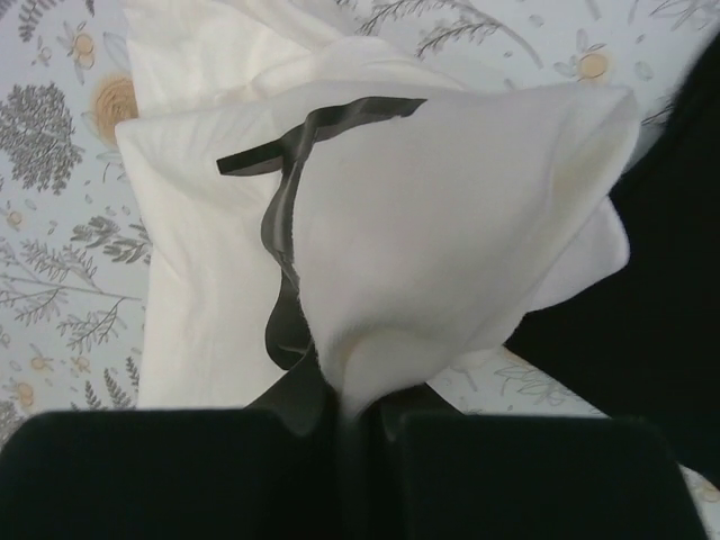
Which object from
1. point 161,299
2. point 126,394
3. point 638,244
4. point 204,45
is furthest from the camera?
point 126,394

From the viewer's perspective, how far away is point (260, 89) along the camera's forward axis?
0.741ft

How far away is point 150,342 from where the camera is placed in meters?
0.263

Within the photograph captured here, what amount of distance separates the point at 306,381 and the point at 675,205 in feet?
0.654

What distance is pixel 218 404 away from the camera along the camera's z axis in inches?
10.18

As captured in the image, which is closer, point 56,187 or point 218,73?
point 218,73

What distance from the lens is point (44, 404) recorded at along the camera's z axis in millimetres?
298

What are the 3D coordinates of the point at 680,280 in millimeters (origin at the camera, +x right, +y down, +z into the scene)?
(150, 3, 205)

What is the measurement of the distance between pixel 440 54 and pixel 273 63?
0.085 metres

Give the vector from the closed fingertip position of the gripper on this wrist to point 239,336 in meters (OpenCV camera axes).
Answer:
(-0.067, 0.016, 0.098)

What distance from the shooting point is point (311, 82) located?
0.213 m

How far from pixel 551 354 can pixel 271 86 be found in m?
0.195

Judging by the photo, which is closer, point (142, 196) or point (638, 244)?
point (638, 244)

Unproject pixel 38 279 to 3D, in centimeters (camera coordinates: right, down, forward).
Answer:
(-20.5, 0.3, 27.9)

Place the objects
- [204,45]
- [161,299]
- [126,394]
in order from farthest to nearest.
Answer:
[126,394] > [161,299] > [204,45]

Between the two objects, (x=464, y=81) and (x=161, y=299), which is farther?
(x=161, y=299)

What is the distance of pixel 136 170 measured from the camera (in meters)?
0.234

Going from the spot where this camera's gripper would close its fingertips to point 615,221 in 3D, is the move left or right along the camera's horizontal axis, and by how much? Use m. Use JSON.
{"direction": "right", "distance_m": 0.118}

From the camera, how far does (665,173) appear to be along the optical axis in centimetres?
20.3

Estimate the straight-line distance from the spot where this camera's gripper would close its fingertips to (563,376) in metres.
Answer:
0.127

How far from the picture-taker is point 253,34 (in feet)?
0.736

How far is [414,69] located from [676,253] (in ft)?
0.495

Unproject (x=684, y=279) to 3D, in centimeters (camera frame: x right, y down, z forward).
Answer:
(15.2, 0.2, 20.5)

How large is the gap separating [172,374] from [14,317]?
4.82 inches

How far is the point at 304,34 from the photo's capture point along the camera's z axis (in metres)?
0.221

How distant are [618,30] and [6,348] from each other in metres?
0.406

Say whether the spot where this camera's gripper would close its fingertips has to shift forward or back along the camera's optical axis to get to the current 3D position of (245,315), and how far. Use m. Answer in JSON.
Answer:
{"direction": "forward", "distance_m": 0.094}
